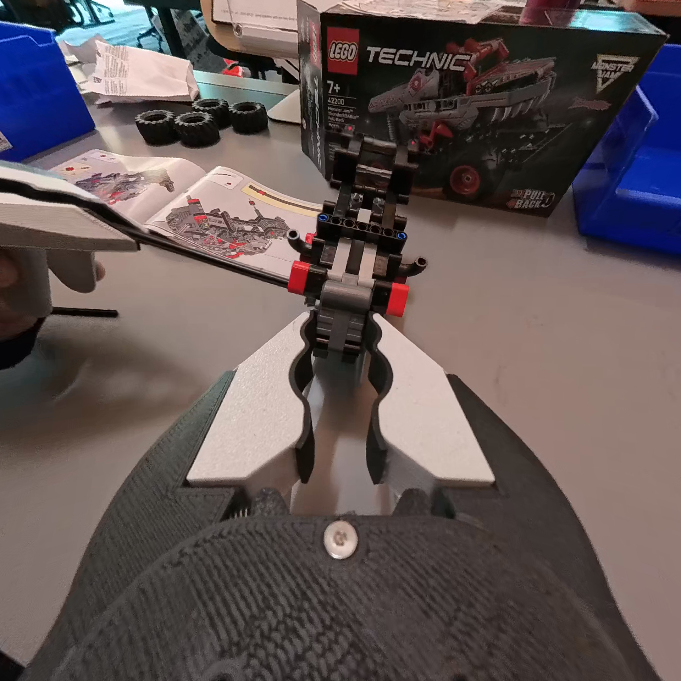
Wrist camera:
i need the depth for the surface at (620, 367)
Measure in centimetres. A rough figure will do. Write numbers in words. Twenty-one centimetres
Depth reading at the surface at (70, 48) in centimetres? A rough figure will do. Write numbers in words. Fifty-eight centimetres
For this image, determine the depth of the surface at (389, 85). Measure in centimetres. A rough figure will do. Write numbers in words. Twenty-seven centimetres
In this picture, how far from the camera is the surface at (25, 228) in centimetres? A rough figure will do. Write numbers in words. Twelve centimetres
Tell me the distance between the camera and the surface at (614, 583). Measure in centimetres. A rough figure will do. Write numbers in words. Fourteen centimetres
